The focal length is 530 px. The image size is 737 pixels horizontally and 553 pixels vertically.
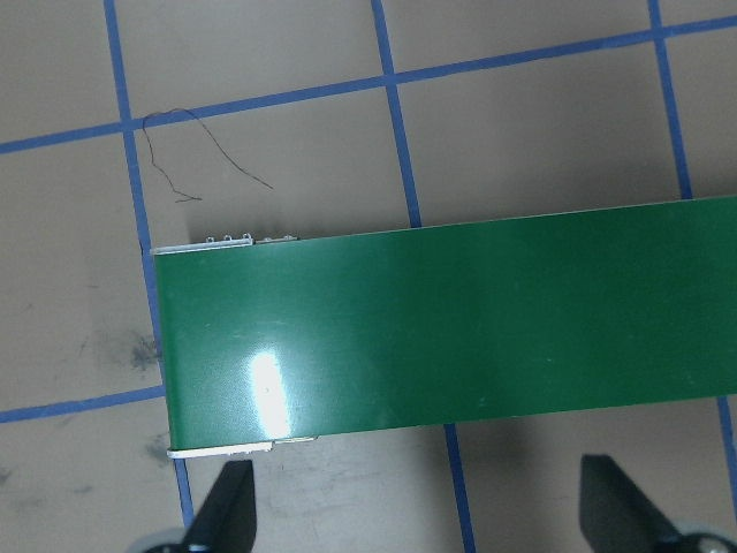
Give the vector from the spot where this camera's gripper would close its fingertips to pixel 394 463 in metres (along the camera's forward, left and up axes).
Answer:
(0.311, -0.007, -0.108)

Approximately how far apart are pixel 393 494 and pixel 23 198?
426 millimetres

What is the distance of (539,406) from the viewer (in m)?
0.403

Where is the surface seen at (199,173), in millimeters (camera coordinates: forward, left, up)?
(480, 156, 92)

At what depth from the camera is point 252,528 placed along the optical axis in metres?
0.144

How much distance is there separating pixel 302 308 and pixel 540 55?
311 mm

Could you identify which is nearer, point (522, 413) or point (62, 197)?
point (522, 413)

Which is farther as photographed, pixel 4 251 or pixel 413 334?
pixel 4 251

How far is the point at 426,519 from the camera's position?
1.542 ft

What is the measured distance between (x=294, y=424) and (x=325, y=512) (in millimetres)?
118

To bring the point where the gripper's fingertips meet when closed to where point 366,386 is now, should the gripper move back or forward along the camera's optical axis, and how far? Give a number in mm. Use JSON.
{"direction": "forward", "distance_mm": 245}

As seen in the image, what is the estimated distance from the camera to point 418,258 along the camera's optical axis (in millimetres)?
408

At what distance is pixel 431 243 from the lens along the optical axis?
408 mm

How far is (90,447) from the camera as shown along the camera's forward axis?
18.69 inches

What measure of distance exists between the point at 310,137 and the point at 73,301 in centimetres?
25.9

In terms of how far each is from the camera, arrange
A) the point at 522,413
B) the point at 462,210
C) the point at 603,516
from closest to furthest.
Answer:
1. the point at 603,516
2. the point at 522,413
3. the point at 462,210

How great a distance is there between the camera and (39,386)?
1.564 ft

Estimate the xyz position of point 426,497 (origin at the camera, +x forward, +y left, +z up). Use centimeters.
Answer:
(47.0, -4.7, -19.6)

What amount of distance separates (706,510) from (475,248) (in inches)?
12.72

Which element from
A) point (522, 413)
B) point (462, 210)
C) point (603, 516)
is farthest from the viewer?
point (462, 210)

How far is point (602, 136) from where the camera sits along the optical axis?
47.8cm

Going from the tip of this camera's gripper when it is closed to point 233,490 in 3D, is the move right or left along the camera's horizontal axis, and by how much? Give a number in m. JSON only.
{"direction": "left", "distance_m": 0.045}

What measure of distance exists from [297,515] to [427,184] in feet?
1.035

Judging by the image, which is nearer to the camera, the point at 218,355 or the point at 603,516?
the point at 603,516

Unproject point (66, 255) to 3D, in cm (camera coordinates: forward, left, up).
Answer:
(47.9, 27.7, 1.8)

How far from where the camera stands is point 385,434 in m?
0.472

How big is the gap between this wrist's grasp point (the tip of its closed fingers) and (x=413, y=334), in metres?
0.247
